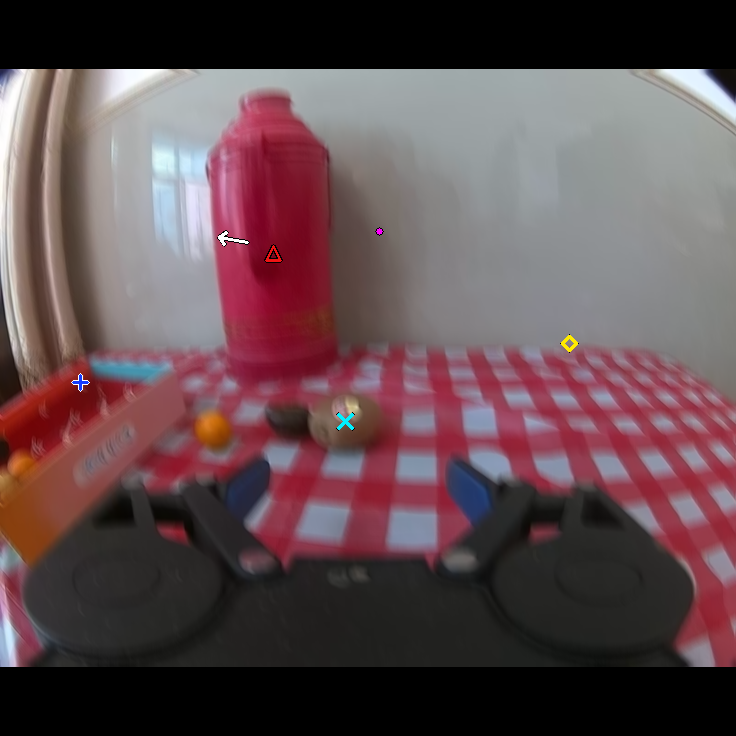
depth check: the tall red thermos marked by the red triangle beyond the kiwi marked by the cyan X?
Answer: Yes.
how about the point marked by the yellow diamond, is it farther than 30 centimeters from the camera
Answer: Yes.
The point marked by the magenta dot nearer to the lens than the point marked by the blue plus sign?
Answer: No.
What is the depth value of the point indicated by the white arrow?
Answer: Roughly 34.8 centimeters from the viewpoint.
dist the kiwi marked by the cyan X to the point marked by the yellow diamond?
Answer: I'd say 41.1 centimeters.
